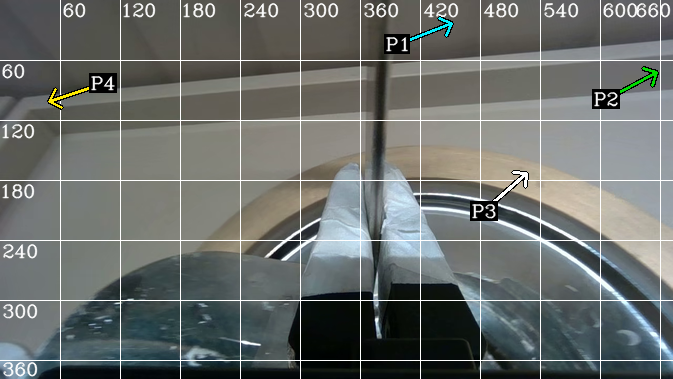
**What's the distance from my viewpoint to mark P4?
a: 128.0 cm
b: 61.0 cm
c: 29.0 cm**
c

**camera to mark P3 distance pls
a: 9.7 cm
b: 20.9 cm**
b

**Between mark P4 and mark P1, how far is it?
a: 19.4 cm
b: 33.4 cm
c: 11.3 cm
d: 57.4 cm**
b

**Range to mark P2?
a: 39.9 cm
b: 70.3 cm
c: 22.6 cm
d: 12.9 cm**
c

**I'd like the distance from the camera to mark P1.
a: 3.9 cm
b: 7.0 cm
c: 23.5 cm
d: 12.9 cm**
c

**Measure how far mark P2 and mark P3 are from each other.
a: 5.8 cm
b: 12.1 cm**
b

